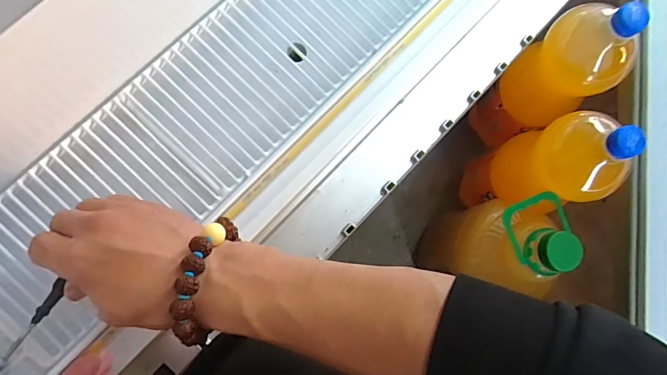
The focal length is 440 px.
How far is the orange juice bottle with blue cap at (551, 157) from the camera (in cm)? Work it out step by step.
Opposite edges: (474, 160), (639, 154)
Physical span ≈ 20.2 cm
Span in the image = √((639 - 474)² + (160 - 154)²) = 165 px
Distance from the camera = focal length · physical span / span in the image = 440 · 20.2 / 165 = 53.9 cm
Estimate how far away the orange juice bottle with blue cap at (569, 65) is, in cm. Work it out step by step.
Opposite edges: (479, 138), (645, 5)
Physical span ≈ 26.3 cm
Span in the image = √((645 - 479)² + (138 - 5)²) = 213 px
Distance from the camera = focal length · physical span / span in the image = 440 · 26.3 / 213 = 54.3 cm
